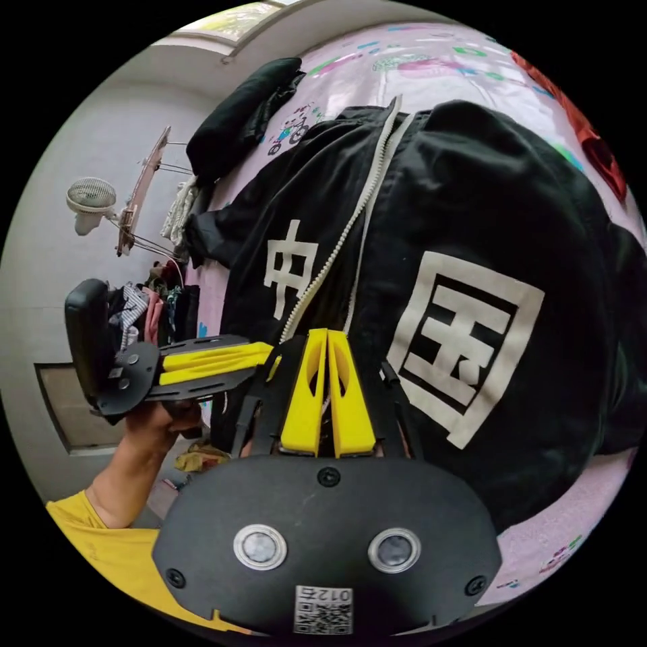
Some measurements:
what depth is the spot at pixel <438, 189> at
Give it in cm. about 10.4 cm
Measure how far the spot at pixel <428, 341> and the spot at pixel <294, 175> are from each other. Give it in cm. about 24.4 cm
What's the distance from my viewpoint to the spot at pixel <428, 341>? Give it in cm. about 12.7 cm
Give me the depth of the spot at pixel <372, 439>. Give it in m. about 0.059 m
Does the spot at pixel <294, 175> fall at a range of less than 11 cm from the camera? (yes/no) no
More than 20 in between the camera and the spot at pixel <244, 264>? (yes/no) no
